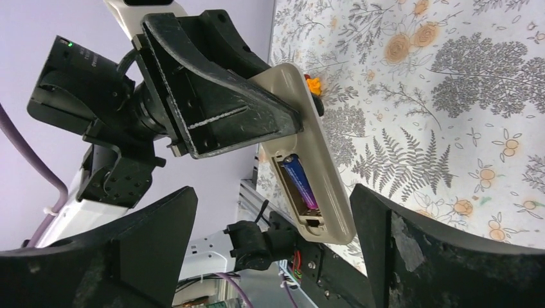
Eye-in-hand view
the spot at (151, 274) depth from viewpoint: 9.5 cm
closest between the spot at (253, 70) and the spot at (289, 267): The spot at (253, 70)
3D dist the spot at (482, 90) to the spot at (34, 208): 85.0 cm
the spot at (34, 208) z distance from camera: 61.9 cm
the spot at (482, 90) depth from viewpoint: 28.9 cm
